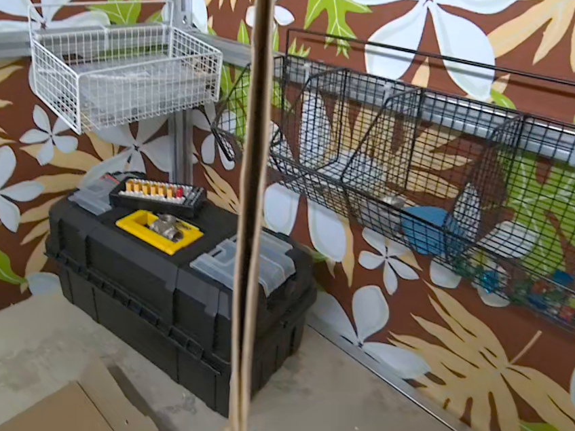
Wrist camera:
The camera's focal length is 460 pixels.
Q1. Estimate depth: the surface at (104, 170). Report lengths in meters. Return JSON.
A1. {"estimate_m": 0.846}

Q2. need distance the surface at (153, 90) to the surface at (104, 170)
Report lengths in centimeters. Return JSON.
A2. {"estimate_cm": 24.1}

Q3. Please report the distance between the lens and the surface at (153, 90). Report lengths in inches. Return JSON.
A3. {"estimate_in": 26.9}

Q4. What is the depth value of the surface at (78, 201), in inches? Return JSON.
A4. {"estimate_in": 27.4}

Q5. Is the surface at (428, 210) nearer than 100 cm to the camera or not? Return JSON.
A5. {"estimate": true}

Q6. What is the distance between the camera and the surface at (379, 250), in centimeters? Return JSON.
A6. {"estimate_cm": 70.8}

